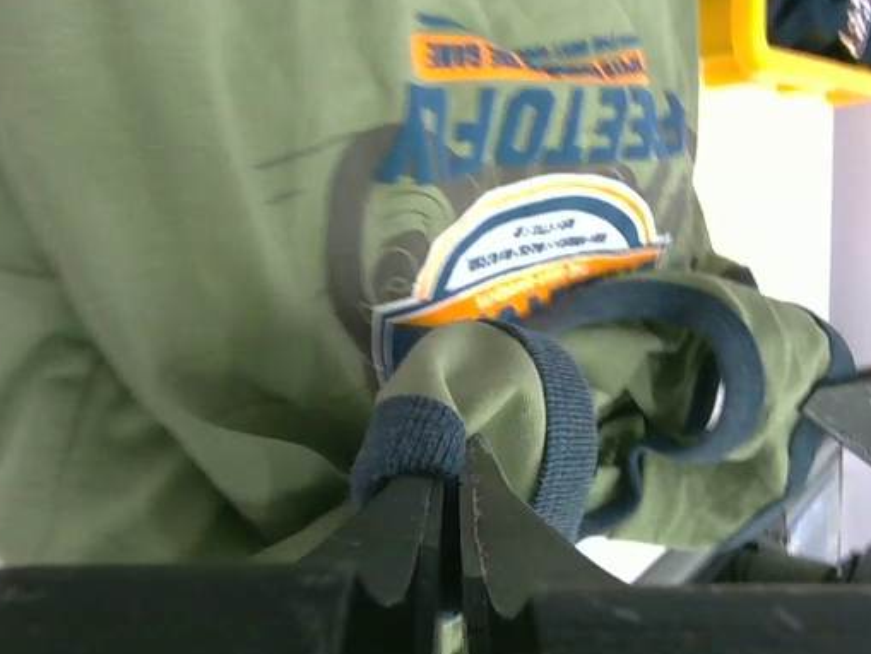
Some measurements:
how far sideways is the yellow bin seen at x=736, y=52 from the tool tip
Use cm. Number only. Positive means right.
13.3

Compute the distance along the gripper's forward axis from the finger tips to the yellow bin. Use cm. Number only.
23.3

